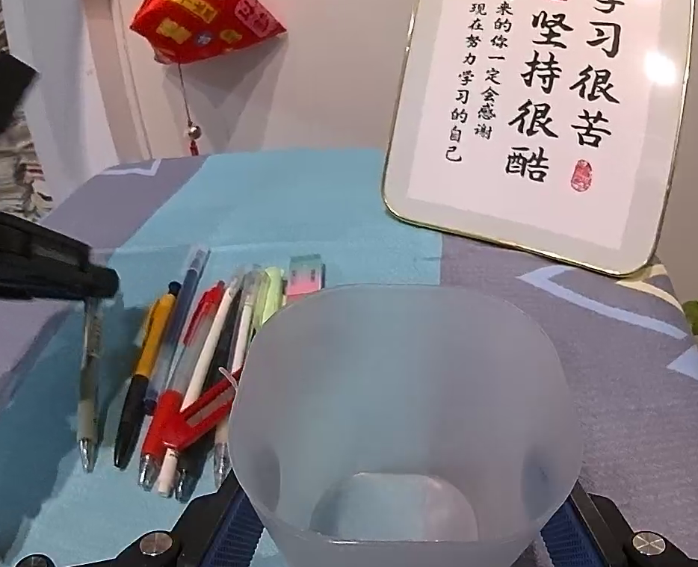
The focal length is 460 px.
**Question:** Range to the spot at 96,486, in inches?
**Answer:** 7.0 inches

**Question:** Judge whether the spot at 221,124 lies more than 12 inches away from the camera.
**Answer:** yes

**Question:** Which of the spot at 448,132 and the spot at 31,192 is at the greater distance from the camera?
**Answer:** the spot at 31,192

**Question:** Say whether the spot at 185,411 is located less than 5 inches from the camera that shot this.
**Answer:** no

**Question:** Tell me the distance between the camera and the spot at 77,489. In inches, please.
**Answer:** 6.9 inches

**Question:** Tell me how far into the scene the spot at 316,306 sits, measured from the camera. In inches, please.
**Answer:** 4.4 inches

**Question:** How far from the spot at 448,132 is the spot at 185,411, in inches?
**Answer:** 9.3 inches

